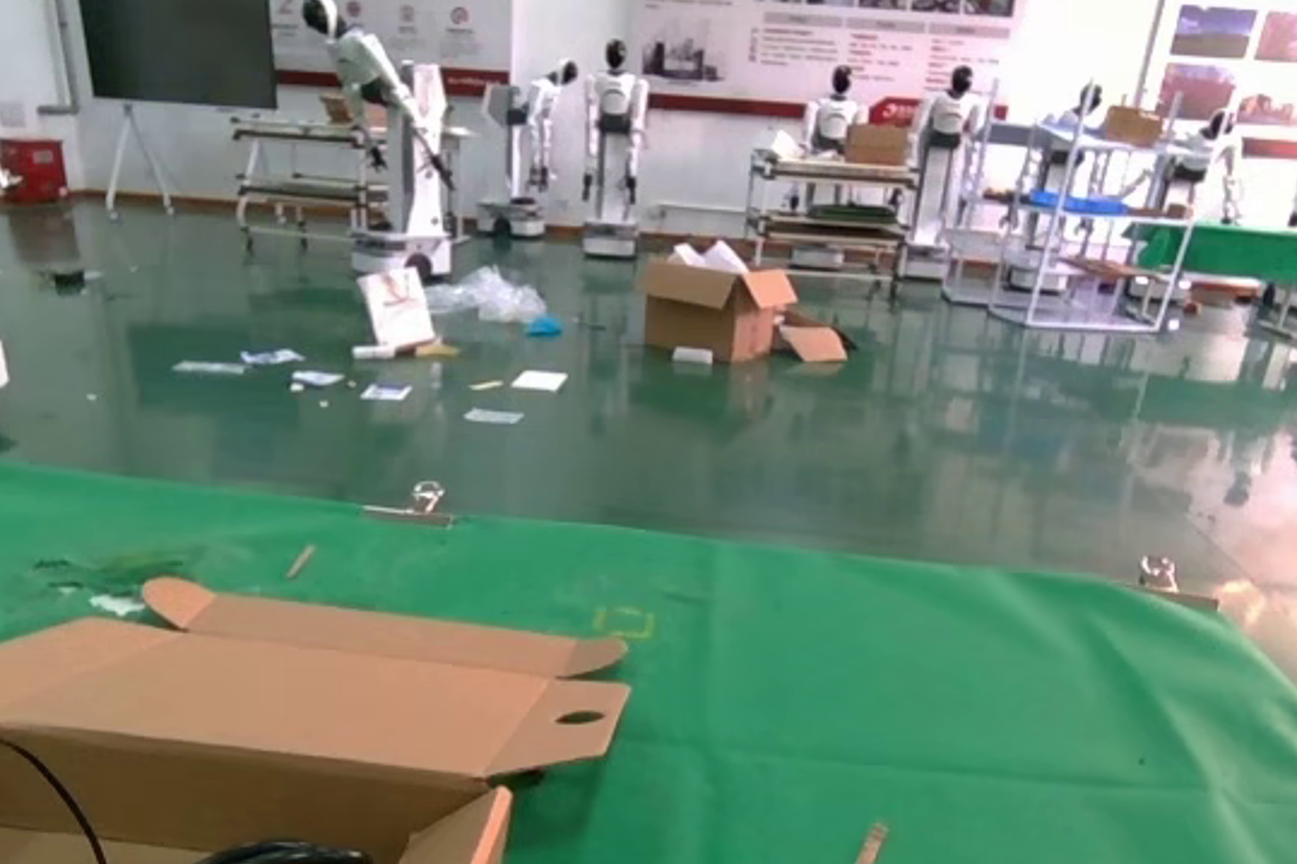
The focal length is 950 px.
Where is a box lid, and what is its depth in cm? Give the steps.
Position in the image: (263, 677)
Opposite edges: (5, 642), (619, 713)
Apparent span = sqrt((619 - 5)^2 + (713 - 642)^2) = 618 px
Real span: about 32.2 cm
Distance = focal length * real span / apparent span = 950 * 32.2 / 618 = 49.5 cm
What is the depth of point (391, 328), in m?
3.991
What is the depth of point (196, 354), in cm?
379.7
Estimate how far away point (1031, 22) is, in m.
5.310
